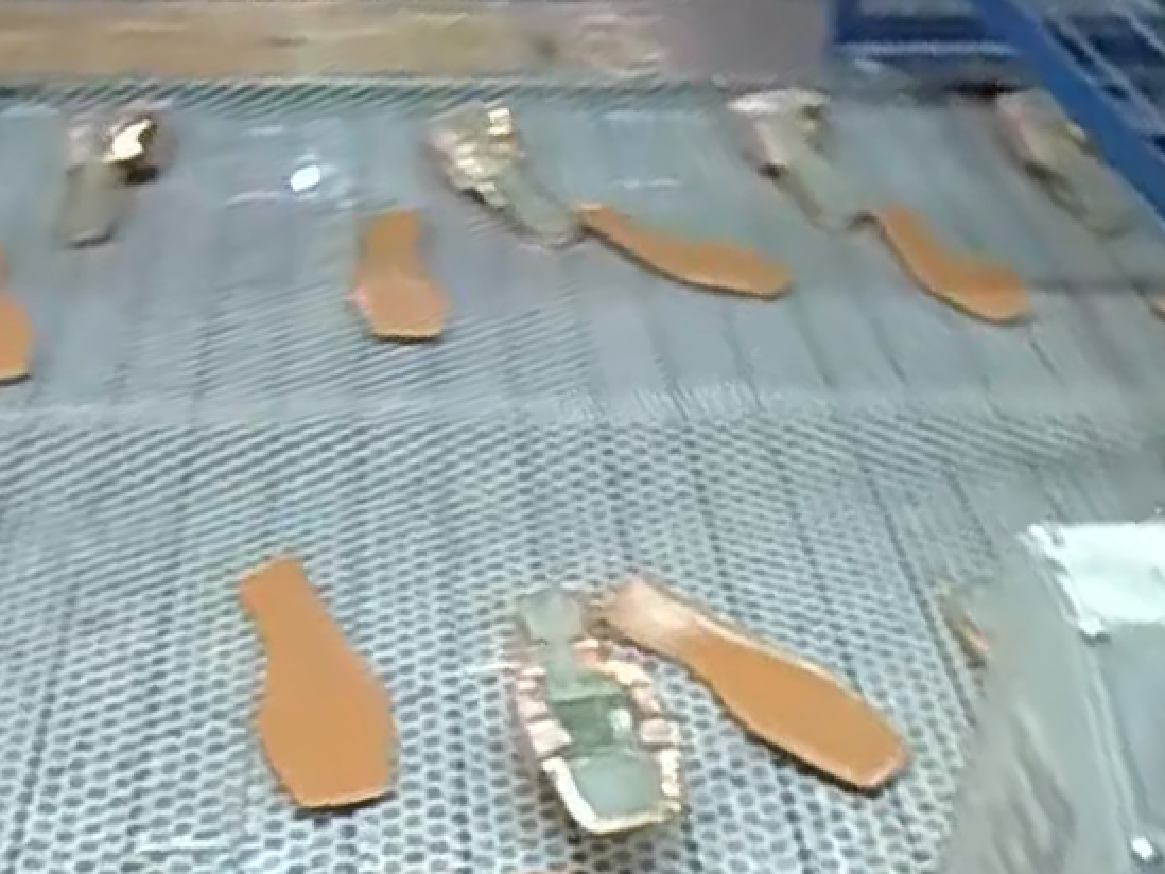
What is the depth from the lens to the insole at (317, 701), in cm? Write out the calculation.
Opposite edges: (290, 558), (340, 811)
True size parallel to the image plane ≈ 17.4 cm
Size in pixels = √((340 − 290)² + (811 − 558)²) = 258 px
Focal length ≈ 1690 px
Depth = focal length × true size / size in pixels = 1690 × 17.4 / 258 = 114.0 cm
